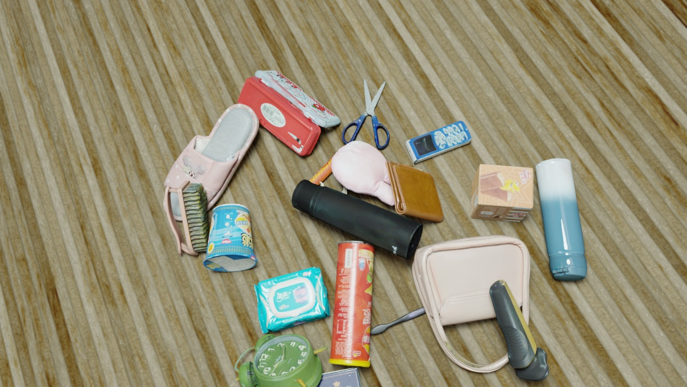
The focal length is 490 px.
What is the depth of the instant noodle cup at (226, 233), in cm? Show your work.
Opposite edges: (229, 204), (229, 272)
Real span across the line of sight ≈ 13.0 cm
Span in the image = 272 − 204 = 68 px
Depth = focal length × real span / span in the image = 490 × 13.0 / 68 = 93.7 cm
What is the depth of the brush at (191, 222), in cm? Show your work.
Opposite edges: (186, 181), (193, 255)
Real span across the line of sight ≈ 14.3 cm
Span in the image = √((193 − 186)² + (255 − 181)²) = 74 px
Depth = focal length × real span / span in the image = 490 × 14.3 / 74 = 94.7 cm
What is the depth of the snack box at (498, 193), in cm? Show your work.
Opposite edges: (472, 193), (533, 193)
Real span across the line of sight ≈ 11.4 cm
Span in the image = 533 − 472 = 61 px
Depth = focal length × real span / span in the image = 490 × 11.4 / 61 = 91.6 cm
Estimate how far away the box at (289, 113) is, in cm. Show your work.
Opposite edges: (245, 80), (318, 137)
Real span across the line of sight ≈ 19.6 cm
Span in the image = √((318 − 245)² + (137 − 80)²) = 93 px
Depth = focal length × real span / span in the image = 490 × 19.6 / 93 = 103.3 cm
